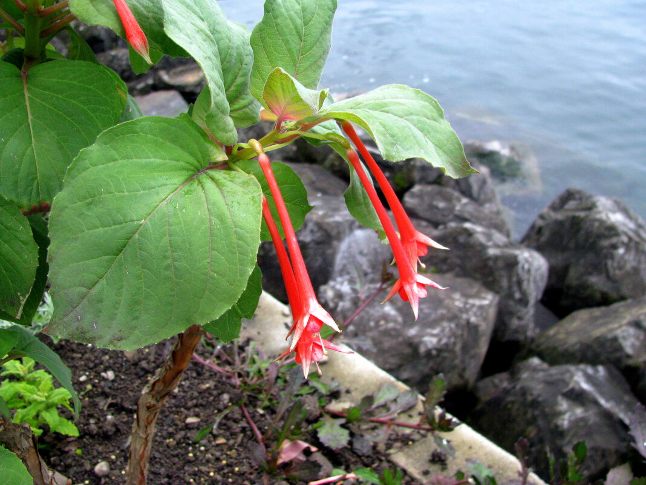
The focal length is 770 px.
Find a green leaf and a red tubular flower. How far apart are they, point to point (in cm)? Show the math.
Green leaf: pixel (149, 235), depth: about 32.6 cm
Red tubular flower: pixel (304, 285), depth: about 35.8 cm
Offset across the image: about 6.9 cm
Depth offset = 35.8 - 32.6 = 3.2 cm
Straight-line distance = sqrt(offset across the image^2 + depth offset^2) = sqrt(6.9^2 + 3.2^2) = 7.6 cm
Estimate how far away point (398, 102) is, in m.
0.36
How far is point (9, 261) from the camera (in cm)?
36.2
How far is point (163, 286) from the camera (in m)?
0.33
